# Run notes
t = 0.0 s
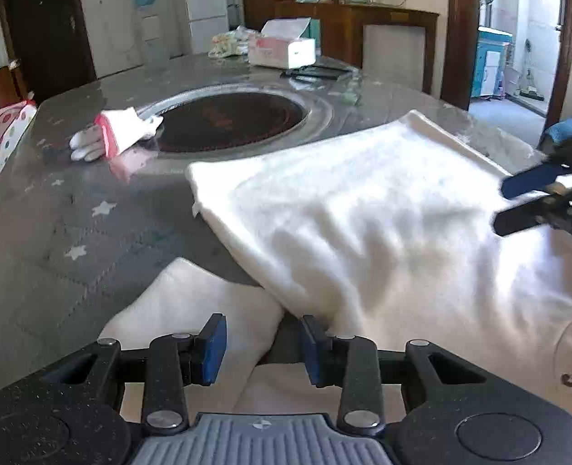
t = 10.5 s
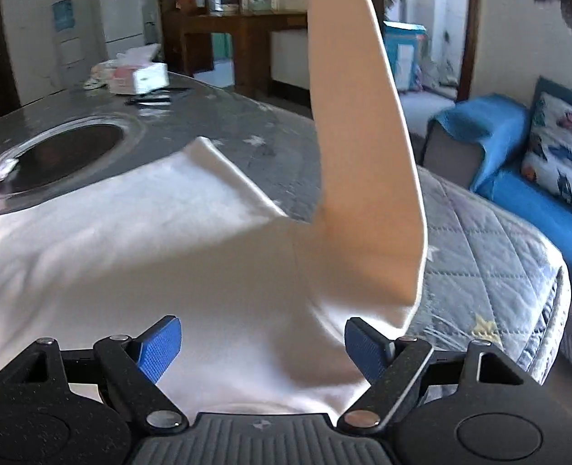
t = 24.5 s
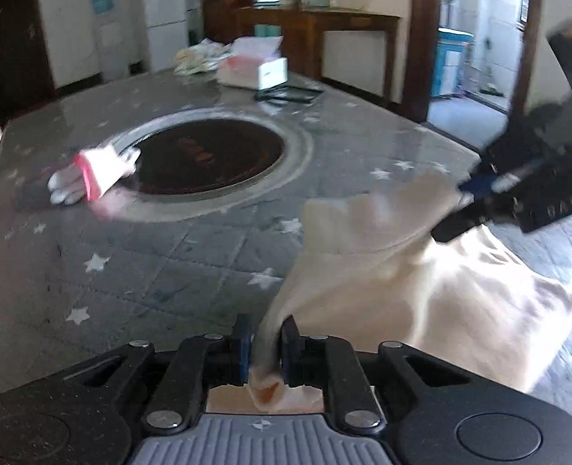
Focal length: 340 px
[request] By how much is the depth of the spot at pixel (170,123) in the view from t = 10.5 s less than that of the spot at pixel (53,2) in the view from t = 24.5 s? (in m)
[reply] 2.041
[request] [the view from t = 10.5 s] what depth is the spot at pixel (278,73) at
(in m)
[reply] 2.598
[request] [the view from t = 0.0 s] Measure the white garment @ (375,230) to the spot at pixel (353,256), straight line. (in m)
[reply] 0.033
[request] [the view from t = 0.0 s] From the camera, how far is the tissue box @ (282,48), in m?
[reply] 0.595
